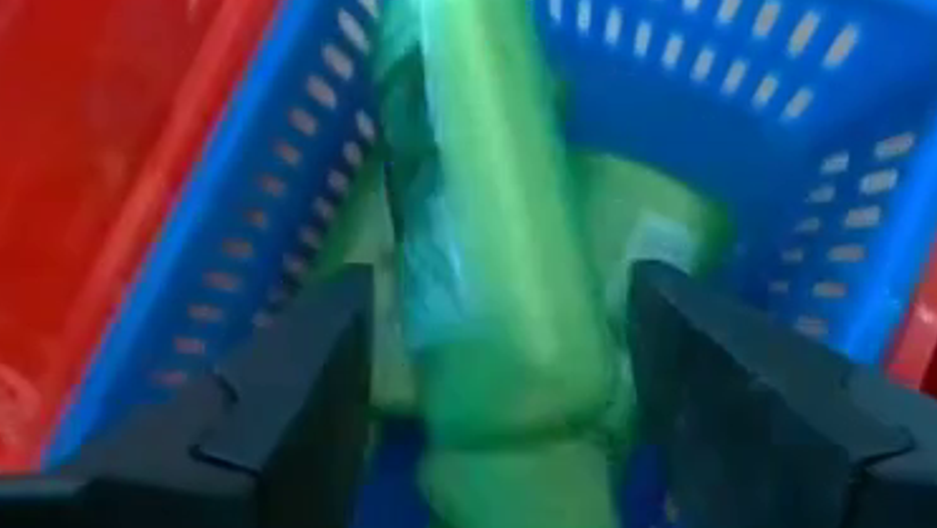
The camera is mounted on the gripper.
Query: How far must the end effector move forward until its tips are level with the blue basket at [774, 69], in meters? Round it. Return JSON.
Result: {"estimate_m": 0.06}
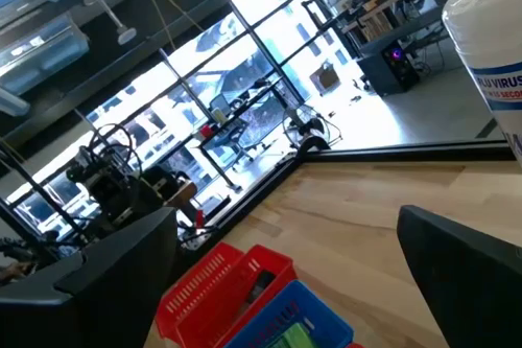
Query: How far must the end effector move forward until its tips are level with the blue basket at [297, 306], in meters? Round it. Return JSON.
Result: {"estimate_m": 0.18}
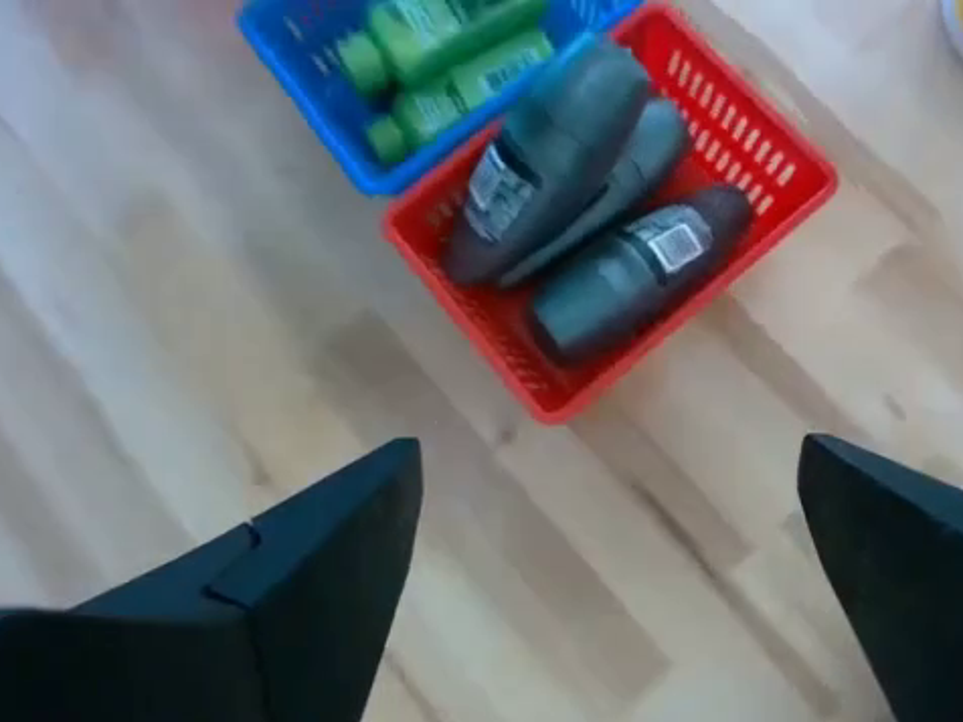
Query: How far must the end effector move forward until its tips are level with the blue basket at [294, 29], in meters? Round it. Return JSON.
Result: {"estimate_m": 0.24}
